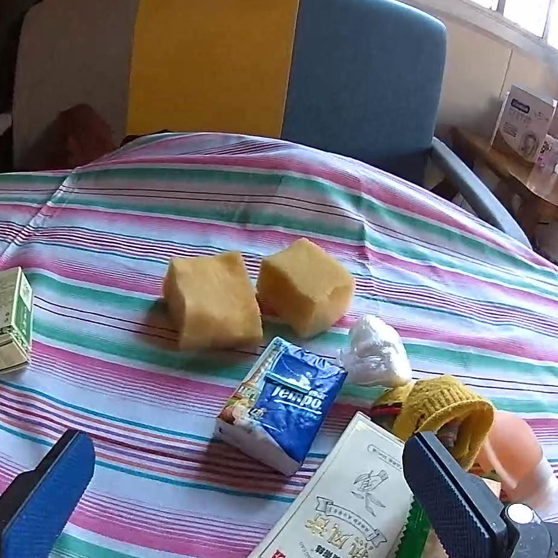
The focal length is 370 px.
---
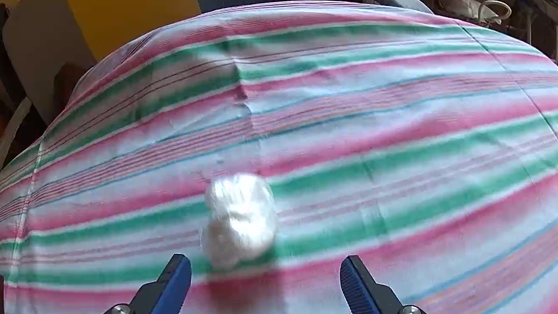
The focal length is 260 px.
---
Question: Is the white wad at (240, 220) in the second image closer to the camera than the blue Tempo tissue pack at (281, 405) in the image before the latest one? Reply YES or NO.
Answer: YES

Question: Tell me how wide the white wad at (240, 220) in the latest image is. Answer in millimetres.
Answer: 41 mm

